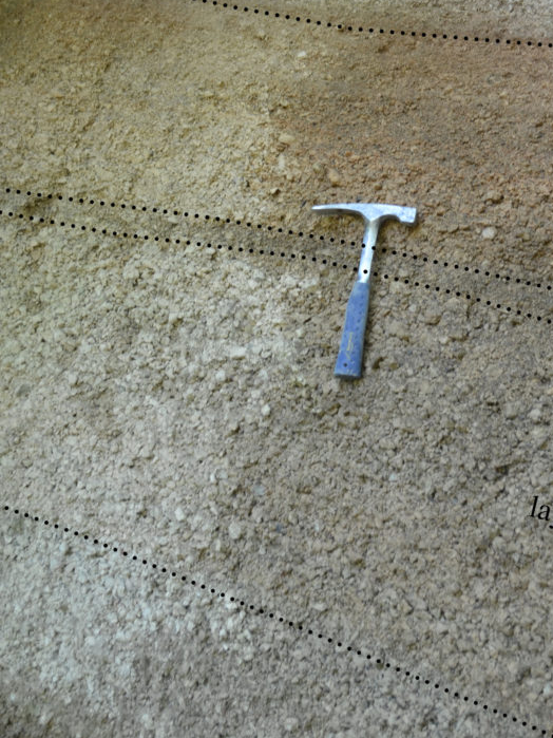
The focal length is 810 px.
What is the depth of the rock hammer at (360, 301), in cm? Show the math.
Edges: (334, 203), (358, 377)
Actual size across the view ~ 33.6 cm
Apparent size = sqrt((358 - 334)**2 + (377 - 203)**2) = 176 px
Depth = focal length * actual size / apparent size = 810 * 33.6 / 176 = 154.6 cm
